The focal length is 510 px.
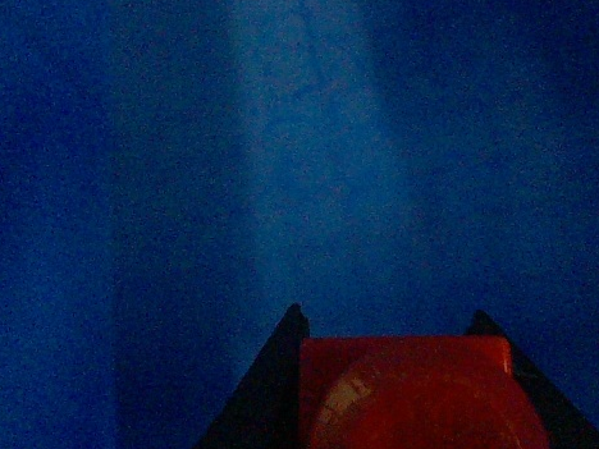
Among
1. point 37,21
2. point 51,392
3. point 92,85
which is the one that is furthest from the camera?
point 92,85

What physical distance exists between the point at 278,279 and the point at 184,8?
182 millimetres

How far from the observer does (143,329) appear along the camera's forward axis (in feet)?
0.833

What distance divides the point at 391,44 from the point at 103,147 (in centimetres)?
16.9

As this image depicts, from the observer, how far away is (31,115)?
0.224m

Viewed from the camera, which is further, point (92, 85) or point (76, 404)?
point (92, 85)

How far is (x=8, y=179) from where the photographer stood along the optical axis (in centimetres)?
20.2

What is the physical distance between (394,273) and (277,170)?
82 mm

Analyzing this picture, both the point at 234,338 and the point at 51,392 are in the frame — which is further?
the point at 234,338

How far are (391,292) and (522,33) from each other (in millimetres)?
167

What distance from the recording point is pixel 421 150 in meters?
0.263

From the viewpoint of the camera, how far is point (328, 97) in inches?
11.11

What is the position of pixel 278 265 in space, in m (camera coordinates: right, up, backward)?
(-0.010, -0.020, -0.255)

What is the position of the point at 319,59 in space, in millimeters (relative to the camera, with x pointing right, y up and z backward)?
(11, 95, -291)

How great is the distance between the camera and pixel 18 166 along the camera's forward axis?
0.210 metres

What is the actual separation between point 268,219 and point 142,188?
0.234 ft

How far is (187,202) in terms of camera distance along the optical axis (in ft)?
0.897

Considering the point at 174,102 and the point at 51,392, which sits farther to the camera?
the point at 174,102

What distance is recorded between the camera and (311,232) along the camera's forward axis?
0.258 meters

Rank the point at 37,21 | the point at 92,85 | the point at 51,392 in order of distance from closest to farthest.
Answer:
the point at 51,392 < the point at 37,21 < the point at 92,85

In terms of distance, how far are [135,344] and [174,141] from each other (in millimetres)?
109

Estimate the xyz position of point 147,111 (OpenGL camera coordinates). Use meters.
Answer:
(-0.086, 0.064, -0.295)

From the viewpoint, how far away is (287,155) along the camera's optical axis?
27.4cm
